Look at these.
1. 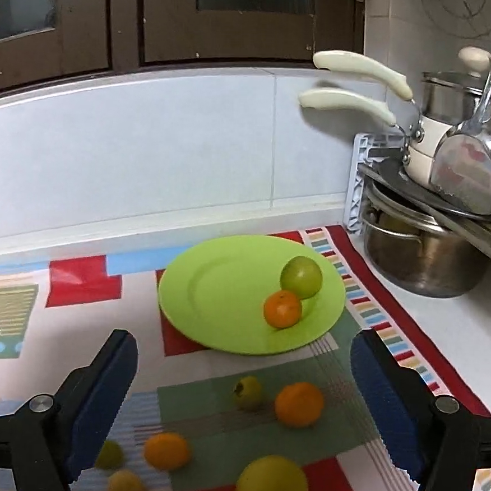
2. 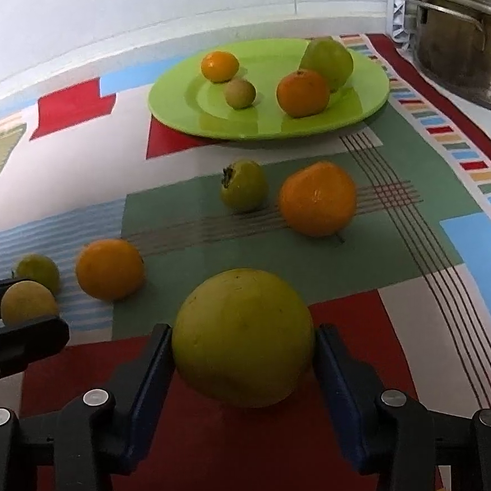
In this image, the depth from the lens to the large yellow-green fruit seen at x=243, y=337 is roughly 0.098 m.
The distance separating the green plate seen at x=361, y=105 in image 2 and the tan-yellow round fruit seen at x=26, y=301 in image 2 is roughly 0.256 m.
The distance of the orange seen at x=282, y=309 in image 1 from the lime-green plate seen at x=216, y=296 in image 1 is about 0.094 m.
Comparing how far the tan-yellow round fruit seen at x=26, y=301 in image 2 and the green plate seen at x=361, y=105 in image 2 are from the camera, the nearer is the tan-yellow round fruit.
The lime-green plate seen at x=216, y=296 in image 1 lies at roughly 0.411 m from the camera.
